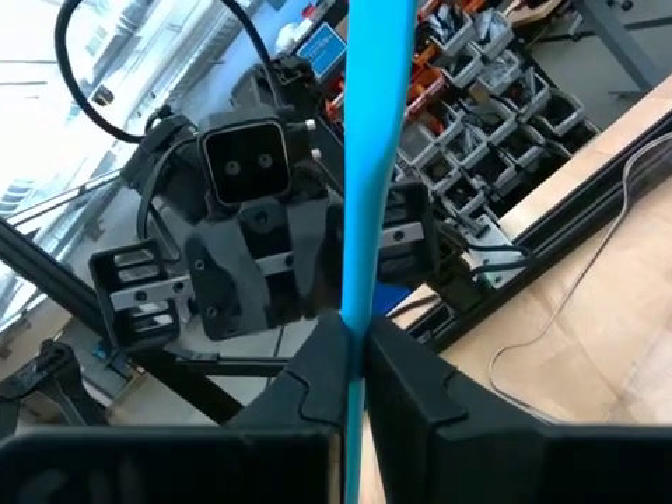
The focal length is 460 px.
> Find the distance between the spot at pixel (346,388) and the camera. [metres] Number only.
0.071
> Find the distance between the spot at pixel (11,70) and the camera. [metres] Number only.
3.484
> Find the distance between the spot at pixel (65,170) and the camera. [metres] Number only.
4.299
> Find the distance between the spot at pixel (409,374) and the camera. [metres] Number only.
0.073
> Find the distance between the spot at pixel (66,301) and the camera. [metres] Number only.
0.569
